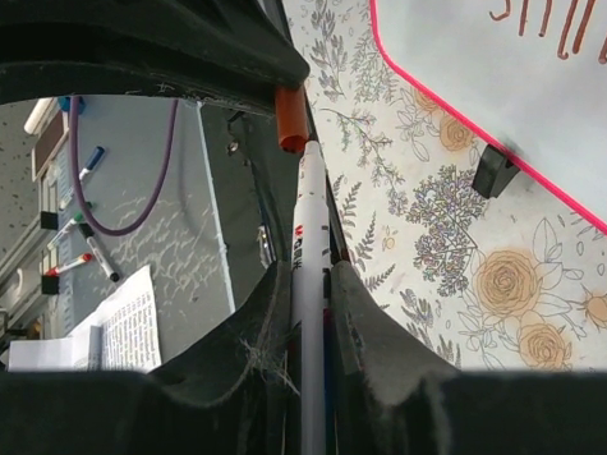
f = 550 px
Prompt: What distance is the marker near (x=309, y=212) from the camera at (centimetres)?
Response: 15.3 centimetres

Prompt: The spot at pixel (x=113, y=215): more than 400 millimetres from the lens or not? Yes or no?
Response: Yes

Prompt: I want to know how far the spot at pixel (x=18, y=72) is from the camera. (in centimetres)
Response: 16.1 centimetres

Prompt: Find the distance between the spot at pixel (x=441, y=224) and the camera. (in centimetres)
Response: 36.4 centimetres

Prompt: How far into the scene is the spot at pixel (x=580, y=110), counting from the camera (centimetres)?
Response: 24.0 centimetres

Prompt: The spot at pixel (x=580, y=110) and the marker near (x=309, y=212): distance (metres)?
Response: 0.157 metres

